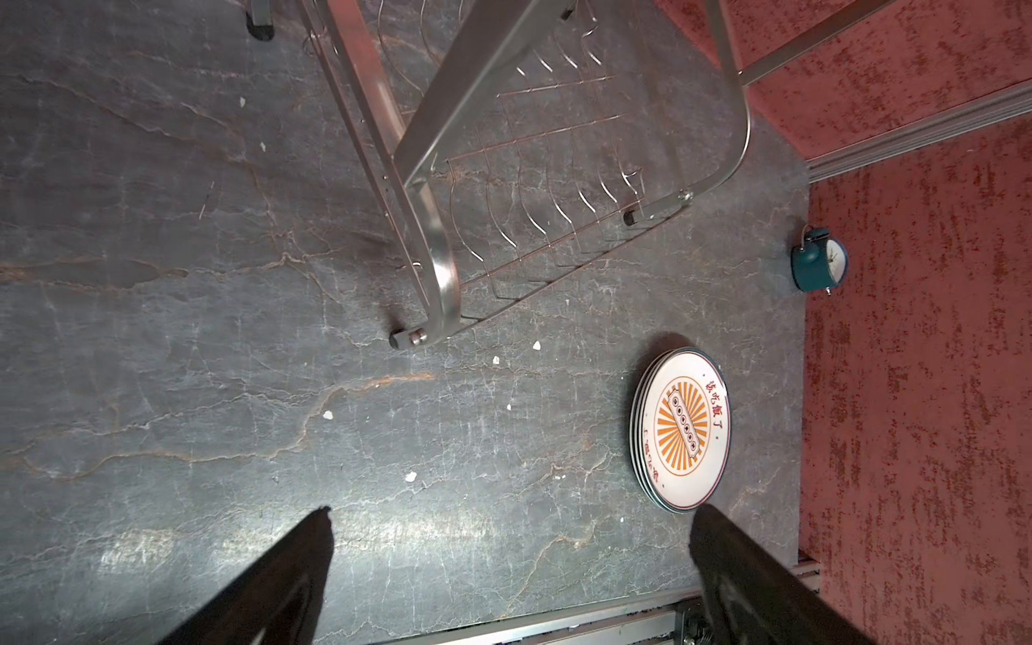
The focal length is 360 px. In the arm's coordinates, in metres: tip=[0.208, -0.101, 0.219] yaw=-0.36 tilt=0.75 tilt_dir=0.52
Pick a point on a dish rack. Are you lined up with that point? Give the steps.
Dish rack: at (503, 126)
Going straight down, the gripper lands at: (363, 416)
Offset right in the picture: about 0.121 m
Offset up in the picture: about 0.253 m
Picture right, in the arm's axes = (cos(yaw), sin(yaw)) = (cos(-0.36), sin(-0.36)) = (0.936, -0.352)
Picture up, in the arm's axes = (-sin(yaw), cos(yaw)) = (0.352, 0.936)
Move = offset right * picture right + offset up * picture up = 0.121 * (0.936, -0.352) + 0.253 * (0.352, 0.936) = (0.202, 0.194) m
Target = tip + move = (0.208, -0.101) + (0.202, 0.194) = (0.410, 0.093) m
Length of the move = sqrt(0.202^2 + 0.194^2) = 0.280 m
Lined up (within 0.02 m)? 0.280 >= 0.02, so no
